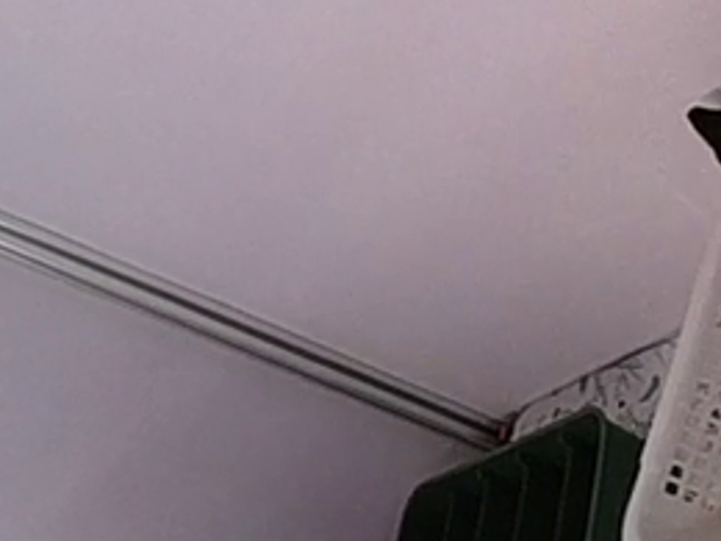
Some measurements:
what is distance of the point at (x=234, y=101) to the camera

~0.63 m.

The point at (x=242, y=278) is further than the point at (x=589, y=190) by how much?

~0.23 m.

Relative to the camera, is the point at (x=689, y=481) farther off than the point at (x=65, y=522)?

No.

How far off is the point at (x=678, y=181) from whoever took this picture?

~0.59 m.

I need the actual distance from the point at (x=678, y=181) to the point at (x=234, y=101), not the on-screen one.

~0.30 m.

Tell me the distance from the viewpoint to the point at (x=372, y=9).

~0.53 m.

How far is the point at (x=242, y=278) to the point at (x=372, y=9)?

~0.38 m.

